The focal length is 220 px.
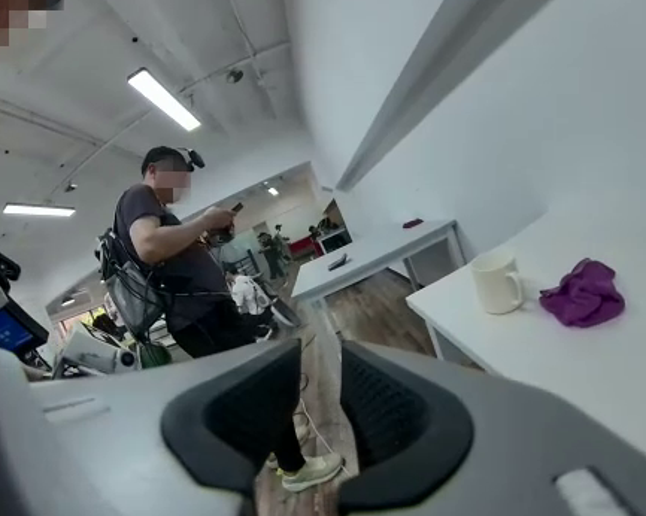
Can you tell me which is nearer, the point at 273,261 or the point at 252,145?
the point at 252,145

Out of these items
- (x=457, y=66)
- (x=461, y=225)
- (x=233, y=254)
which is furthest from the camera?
(x=233, y=254)

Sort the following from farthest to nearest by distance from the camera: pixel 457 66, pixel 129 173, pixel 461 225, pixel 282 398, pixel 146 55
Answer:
1. pixel 129 173
2. pixel 146 55
3. pixel 461 225
4. pixel 457 66
5. pixel 282 398

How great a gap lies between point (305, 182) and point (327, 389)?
4.04 meters

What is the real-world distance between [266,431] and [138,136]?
409.0 centimetres

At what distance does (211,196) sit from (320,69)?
113.34 inches

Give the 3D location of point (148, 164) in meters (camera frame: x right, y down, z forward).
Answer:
(-0.779, -0.394, 0.792)

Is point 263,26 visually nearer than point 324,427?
No

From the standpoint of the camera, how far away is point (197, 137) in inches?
127.80

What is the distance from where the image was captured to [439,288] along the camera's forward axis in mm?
537

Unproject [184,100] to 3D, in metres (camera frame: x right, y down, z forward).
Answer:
(-1.692, -1.853, 2.054)

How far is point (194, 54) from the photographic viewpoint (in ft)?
5.18

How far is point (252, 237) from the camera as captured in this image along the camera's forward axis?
4555 millimetres

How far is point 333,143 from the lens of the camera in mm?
2288

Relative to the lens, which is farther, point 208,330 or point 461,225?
point 461,225

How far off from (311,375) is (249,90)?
3.44m

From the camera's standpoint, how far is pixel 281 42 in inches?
70.15

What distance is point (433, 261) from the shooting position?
162.5 cm

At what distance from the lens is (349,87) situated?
1204mm

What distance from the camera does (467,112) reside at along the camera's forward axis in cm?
67.9

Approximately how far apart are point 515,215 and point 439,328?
2.165 ft

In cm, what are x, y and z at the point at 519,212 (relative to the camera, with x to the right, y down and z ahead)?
(74.7, -15.2, 67.8)

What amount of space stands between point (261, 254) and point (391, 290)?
2.89m
